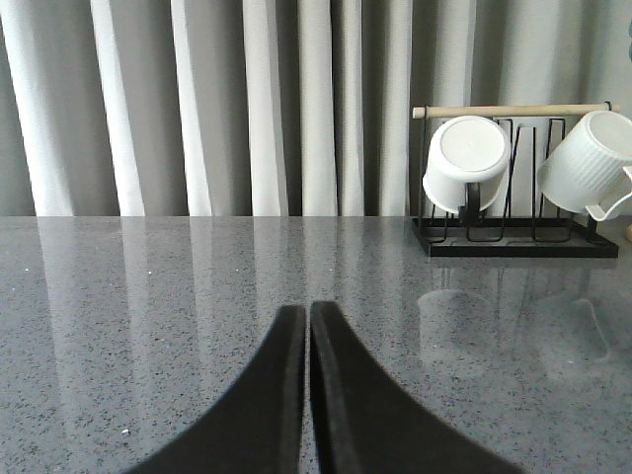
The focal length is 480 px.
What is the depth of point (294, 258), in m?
0.603
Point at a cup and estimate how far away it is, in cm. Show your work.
Location: (468, 152)
Edge pixels: (449, 211), (481, 117)
Apparent size = √((481 − 449)² + (211 − 117)²) = 99 px
Real size ≈ 11.6 cm
Distance from the camera = focal length × real size ÷ apparent size = 480 × 11.6 ÷ 99 = 56.2 cm
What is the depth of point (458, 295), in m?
0.493
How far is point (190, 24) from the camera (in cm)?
70.3
